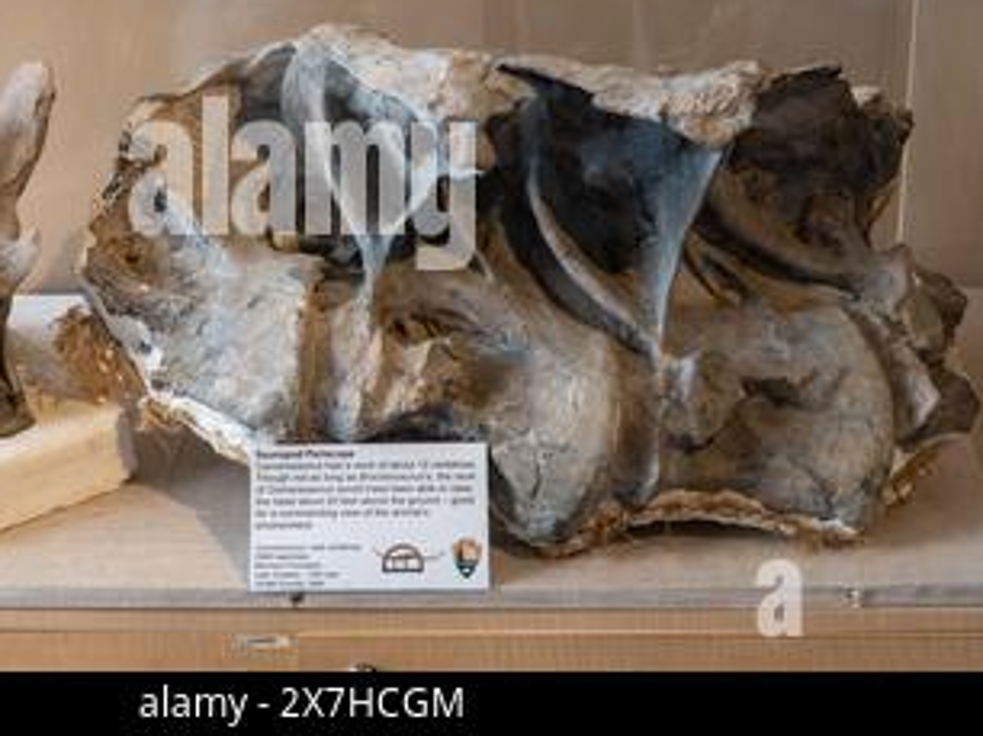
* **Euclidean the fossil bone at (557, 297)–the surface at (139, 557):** 0.30 m
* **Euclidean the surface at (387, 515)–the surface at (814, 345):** 0.27 m
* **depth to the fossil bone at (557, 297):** 1.60 m
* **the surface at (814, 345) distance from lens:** 1.56 m
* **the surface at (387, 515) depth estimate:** 1.55 m
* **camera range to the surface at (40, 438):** 1.65 m
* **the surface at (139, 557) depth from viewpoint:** 1.60 m
